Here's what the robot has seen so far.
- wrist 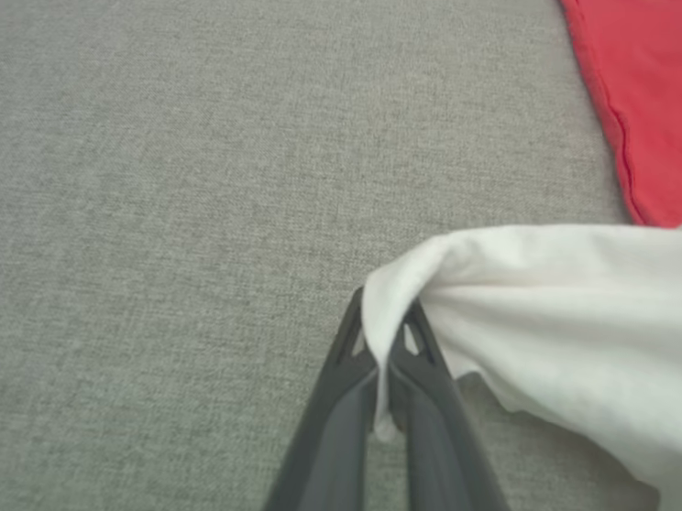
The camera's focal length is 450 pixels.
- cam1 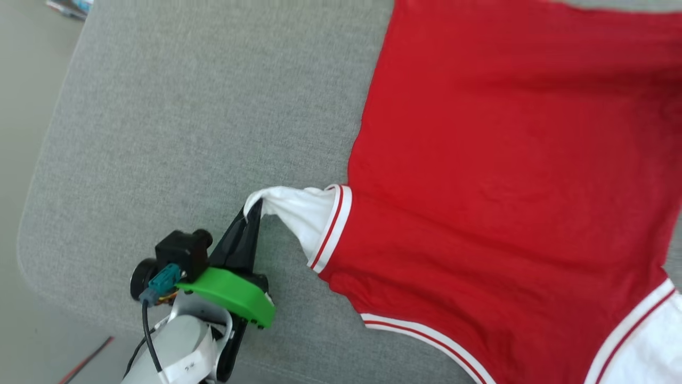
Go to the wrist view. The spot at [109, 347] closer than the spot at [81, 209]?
Yes.
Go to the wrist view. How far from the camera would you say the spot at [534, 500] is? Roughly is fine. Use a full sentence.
Looking through the camera, the spot at [534, 500] is about 0.10m away.
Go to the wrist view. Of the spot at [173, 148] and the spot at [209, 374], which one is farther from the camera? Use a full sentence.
Comparing the spot at [209, 374] with the spot at [173, 148], the object at greater depth is the spot at [173, 148].
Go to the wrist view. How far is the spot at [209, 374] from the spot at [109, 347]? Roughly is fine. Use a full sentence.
The spot at [109, 347] lies at a distance from the spot at [209, 374] of about 0.03m.
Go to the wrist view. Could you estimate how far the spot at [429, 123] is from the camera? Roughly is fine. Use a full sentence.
The depth of the spot at [429, 123] is 0.18m.
